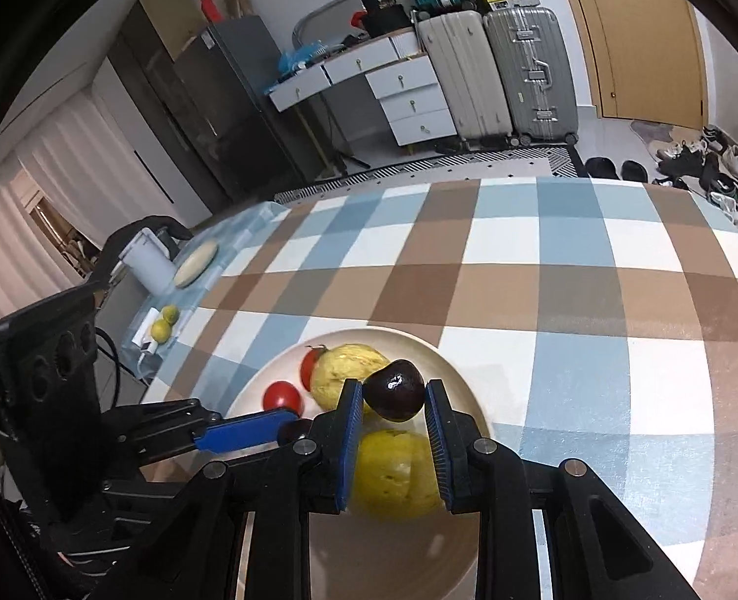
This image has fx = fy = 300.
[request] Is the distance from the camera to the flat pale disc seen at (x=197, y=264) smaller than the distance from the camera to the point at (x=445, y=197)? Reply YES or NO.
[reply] NO
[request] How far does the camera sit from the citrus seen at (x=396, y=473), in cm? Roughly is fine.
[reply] 12 cm
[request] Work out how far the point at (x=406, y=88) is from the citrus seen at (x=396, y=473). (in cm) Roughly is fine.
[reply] 192 cm
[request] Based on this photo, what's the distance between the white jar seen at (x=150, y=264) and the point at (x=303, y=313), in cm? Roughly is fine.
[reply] 101 cm
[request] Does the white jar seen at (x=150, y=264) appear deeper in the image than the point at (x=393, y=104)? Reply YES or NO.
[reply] NO
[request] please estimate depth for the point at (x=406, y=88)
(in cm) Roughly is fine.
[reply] 147 cm
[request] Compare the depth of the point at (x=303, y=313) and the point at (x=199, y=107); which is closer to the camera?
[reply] the point at (x=303, y=313)
